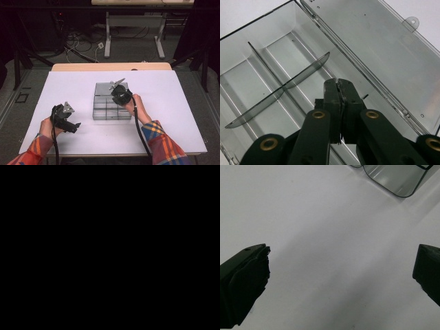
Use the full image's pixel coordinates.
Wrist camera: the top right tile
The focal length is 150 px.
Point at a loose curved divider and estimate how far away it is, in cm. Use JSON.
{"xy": [282, 89], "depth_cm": 14.6}
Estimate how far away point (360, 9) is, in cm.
21.3
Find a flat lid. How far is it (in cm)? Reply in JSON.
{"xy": [391, 58], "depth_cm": 19.2}
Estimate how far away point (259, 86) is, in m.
0.164
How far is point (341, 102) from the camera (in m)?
0.083
